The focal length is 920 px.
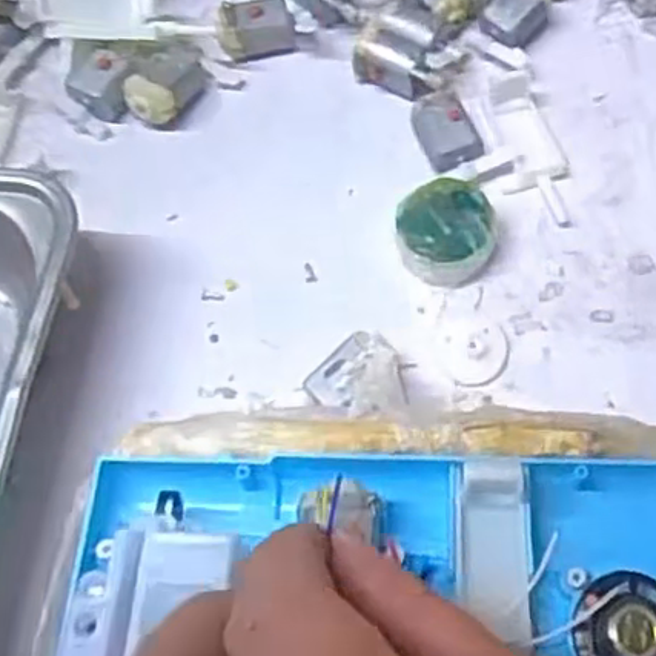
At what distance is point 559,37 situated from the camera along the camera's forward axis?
0.345m

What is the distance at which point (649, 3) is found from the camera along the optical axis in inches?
13.36

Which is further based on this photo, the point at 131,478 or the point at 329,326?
the point at 329,326

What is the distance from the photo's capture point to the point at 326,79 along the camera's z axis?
1.130ft

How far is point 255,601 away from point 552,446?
0.343ft

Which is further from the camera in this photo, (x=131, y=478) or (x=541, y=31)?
(x=541, y=31)

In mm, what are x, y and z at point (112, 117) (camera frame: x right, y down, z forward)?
(-76, -76, 335)

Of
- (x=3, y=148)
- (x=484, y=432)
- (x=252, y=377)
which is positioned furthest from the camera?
(x=3, y=148)

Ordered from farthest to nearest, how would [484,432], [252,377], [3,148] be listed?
[3,148] > [252,377] > [484,432]

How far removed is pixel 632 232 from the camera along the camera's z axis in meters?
0.308

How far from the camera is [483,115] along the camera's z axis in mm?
322

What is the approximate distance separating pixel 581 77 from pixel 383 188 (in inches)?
3.62

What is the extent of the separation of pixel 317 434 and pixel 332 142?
0.124m

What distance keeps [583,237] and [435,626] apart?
168 mm

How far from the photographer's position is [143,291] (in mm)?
313

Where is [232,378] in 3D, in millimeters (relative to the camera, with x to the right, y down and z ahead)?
(-29, 15, 297)

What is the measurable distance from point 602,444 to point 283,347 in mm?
109

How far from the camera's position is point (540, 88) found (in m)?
0.335

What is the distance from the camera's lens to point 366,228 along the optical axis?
1.027 feet

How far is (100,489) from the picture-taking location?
0.240 metres

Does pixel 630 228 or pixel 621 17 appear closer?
pixel 630 228

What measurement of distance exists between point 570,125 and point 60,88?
7.21 inches

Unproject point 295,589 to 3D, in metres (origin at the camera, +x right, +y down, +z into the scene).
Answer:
(-0.005, 0.044, 0.163)
